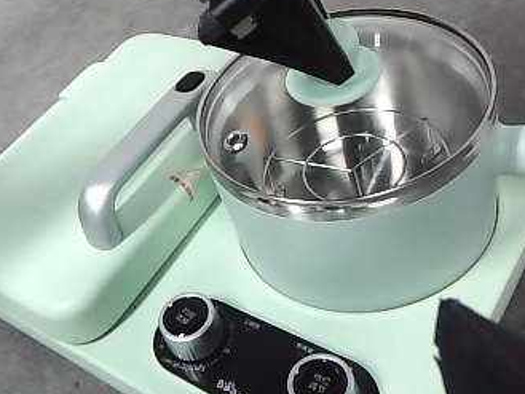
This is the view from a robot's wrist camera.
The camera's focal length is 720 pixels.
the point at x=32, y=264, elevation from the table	8.6 centimeters.
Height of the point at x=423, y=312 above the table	5.4 centimeters.
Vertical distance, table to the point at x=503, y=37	0.0 centimeters.
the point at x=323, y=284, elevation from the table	7.6 centimeters.
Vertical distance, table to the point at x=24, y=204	8.7 centimeters.
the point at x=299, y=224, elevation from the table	12.6 centimeters.
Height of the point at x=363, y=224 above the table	12.5 centimeters.
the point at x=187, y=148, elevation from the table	9.4 centimeters.
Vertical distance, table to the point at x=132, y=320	5.5 centimeters.
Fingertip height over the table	29.3 centimeters.
